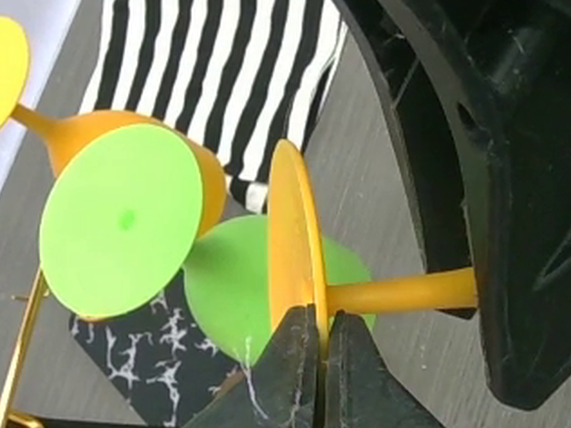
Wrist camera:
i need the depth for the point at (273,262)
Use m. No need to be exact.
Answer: The camera is 0.19 meters from the point at (273,262).
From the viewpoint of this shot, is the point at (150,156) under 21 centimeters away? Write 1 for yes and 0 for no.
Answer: 0
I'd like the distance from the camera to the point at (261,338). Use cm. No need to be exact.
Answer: Approximately 33 centimeters.
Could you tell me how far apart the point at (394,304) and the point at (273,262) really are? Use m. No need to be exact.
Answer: 0.04 meters or so.
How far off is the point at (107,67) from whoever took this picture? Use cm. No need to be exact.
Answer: Around 74 centimeters.
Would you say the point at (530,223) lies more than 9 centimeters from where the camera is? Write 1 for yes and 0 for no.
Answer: 1
